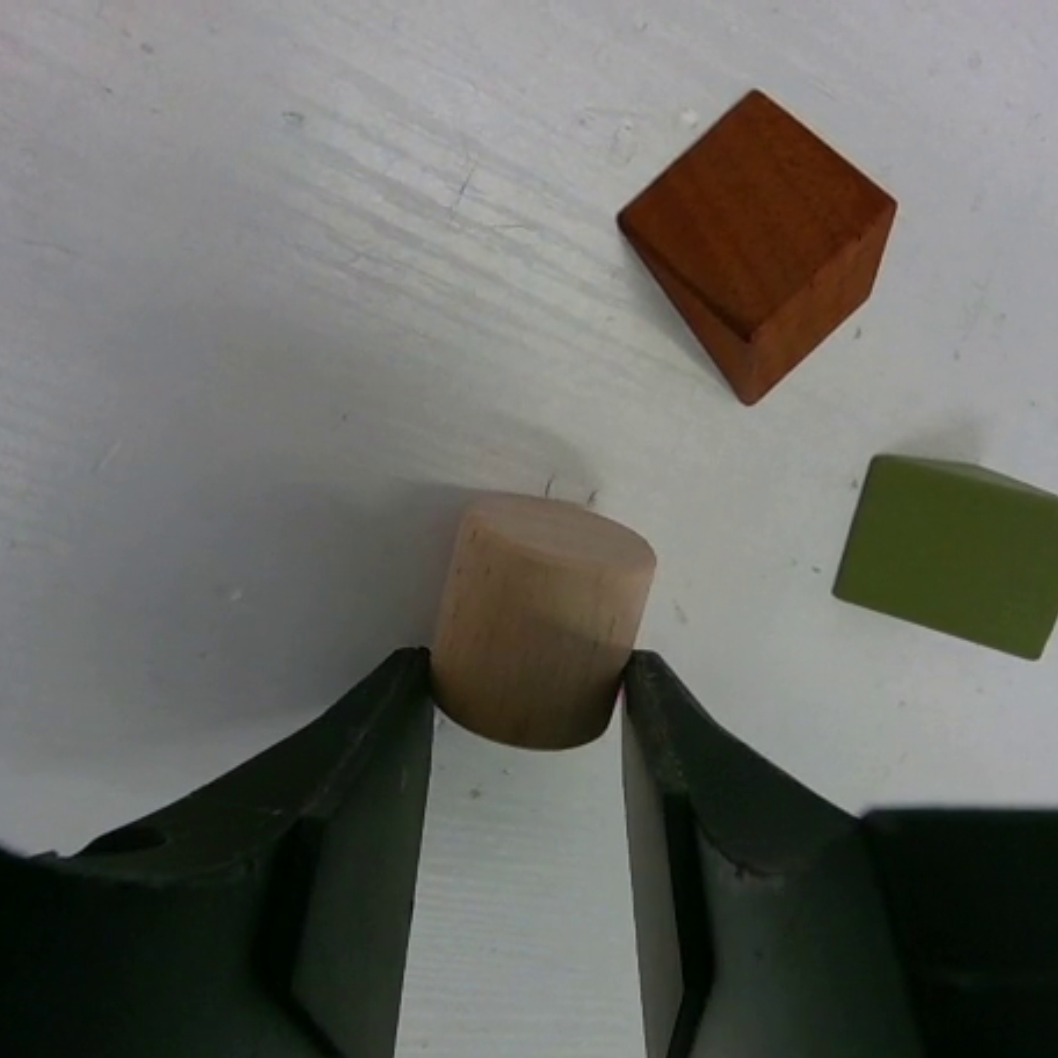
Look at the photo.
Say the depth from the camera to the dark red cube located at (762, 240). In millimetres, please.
128 mm, roughly.
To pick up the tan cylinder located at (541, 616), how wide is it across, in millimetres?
My estimate is 29 mm.
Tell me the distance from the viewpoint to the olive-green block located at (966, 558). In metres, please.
Estimated at 0.162 m.
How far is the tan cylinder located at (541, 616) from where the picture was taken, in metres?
Depth: 0.124 m.
